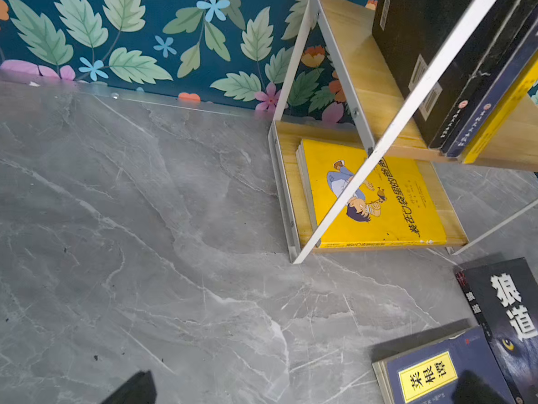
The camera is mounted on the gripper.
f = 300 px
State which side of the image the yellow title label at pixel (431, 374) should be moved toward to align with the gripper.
Left

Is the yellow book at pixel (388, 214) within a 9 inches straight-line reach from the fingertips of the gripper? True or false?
False

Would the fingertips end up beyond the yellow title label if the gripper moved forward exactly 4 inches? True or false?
False

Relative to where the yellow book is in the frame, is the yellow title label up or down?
Down

